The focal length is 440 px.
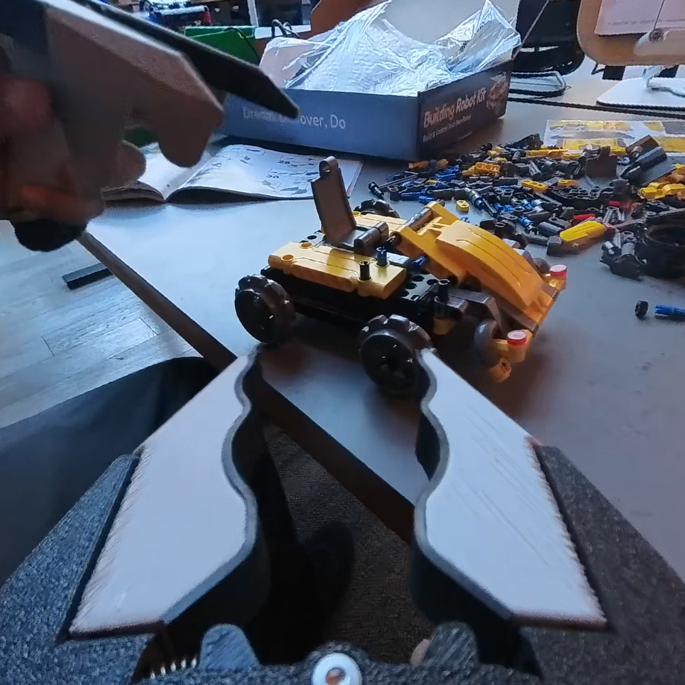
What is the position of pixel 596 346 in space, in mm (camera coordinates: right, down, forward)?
(128, 4, 223)

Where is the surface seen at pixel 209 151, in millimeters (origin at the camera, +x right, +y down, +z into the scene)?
(-167, -232, 588)

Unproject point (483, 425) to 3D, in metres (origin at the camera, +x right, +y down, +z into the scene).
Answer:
(0.033, 0.020, 0.100)

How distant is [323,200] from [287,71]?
415 mm

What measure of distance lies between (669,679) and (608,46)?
631 mm

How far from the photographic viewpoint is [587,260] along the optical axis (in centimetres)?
29.4

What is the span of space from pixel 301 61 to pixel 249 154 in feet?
0.486

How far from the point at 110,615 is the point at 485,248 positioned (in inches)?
7.68

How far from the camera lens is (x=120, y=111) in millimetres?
182

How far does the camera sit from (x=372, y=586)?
76.7 cm

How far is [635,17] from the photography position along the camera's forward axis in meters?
0.502

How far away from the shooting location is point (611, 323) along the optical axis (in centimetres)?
23.7

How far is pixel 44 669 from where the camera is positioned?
51 mm

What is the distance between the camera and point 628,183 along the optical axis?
35.7 centimetres

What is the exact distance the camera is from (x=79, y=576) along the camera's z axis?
0.063 m

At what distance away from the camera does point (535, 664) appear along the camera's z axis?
5.3 centimetres
